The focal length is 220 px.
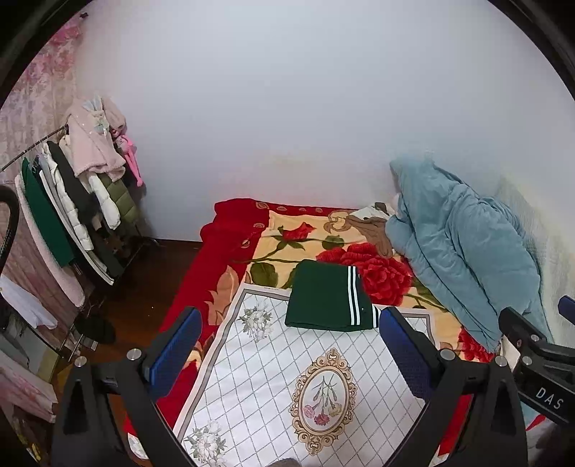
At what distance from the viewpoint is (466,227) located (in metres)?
0.705

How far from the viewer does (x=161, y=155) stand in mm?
1216

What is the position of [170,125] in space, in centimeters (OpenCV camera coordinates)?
(-71.9, -72.5, 107.5)

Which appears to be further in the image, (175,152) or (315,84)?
(175,152)

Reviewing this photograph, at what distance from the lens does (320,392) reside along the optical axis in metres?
0.569

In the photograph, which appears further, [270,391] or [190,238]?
[190,238]

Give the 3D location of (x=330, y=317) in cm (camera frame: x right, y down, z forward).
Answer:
(15.2, 26.4, 73.8)

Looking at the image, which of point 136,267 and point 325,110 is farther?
point 136,267

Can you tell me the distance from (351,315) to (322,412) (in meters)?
0.358

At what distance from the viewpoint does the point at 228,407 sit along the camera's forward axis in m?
0.511

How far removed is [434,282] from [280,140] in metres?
1.043

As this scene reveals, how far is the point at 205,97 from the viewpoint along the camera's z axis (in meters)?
0.967

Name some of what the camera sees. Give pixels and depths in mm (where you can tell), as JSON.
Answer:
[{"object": "green garment", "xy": [329, 300], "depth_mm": 786}, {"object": "clothes rack", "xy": [72, 216]}, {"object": "white cloth", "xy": [288, 388], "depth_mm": 572}, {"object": "rose blanket", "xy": [288, 237], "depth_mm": 1111}]

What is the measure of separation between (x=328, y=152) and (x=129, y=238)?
1.829 metres

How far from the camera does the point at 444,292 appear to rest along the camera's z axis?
74.6 centimetres

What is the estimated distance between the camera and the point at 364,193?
122.4 centimetres

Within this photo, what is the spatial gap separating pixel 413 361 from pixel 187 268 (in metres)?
1.697

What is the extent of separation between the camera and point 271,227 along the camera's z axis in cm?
117.1
